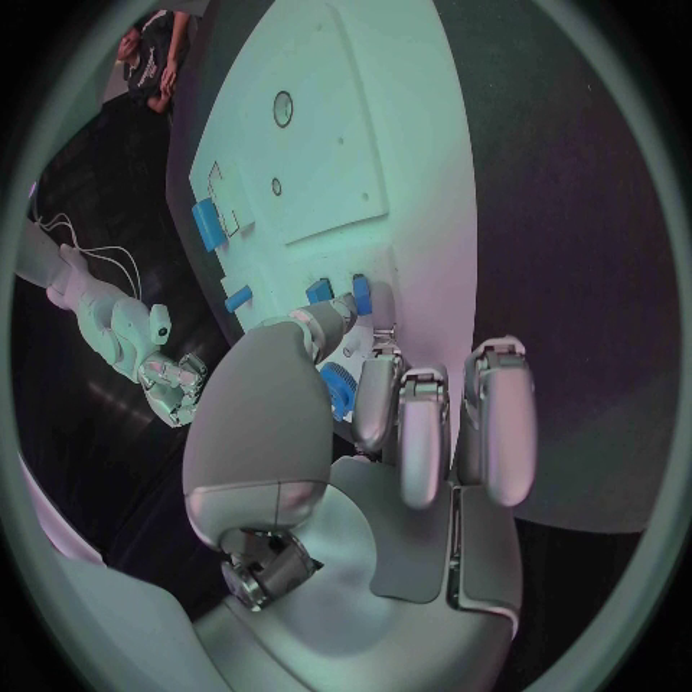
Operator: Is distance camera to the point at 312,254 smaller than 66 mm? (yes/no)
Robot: no
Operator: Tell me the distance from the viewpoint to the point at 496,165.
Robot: 62 mm
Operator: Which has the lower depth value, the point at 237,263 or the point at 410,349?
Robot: the point at 410,349
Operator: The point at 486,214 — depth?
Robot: 78 mm
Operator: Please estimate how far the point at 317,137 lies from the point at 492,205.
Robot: 110 mm
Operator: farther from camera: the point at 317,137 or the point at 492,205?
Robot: the point at 317,137
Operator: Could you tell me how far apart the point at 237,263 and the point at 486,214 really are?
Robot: 310 mm
